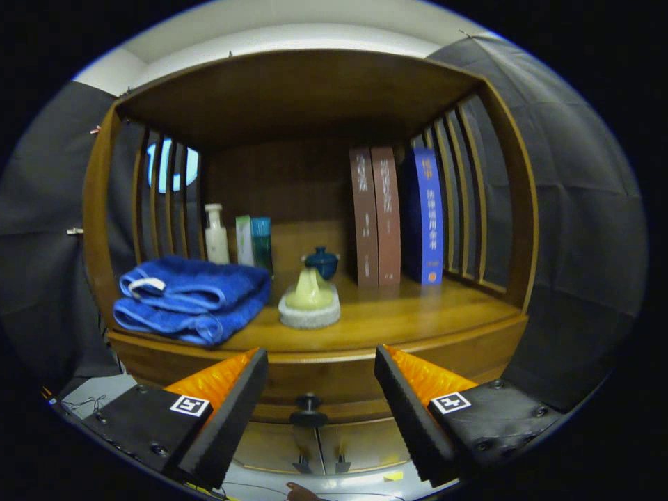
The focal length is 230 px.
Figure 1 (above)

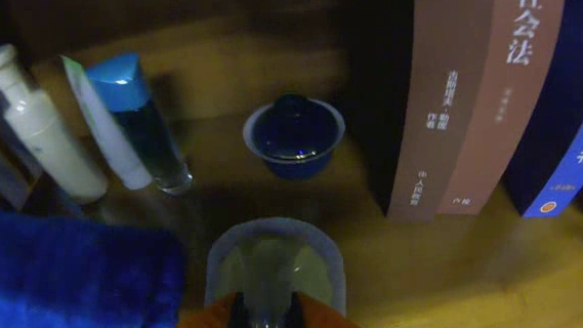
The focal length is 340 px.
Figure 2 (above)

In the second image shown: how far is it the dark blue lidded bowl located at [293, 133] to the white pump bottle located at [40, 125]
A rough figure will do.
196 mm

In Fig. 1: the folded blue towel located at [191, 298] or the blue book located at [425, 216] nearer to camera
The folded blue towel

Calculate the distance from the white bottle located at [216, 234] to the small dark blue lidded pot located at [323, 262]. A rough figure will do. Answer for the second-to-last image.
213 mm

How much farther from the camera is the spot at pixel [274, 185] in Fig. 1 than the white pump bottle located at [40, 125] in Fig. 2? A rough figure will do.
294 mm

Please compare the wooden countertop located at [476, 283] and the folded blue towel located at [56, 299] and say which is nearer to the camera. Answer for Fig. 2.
The folded blue towel

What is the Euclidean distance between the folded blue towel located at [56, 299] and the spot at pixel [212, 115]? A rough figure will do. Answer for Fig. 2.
249 mm

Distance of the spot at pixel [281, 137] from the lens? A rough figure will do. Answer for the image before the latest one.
464 mm

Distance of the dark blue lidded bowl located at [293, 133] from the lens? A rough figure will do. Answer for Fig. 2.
234 mm

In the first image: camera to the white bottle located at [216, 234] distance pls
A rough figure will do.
394 mm

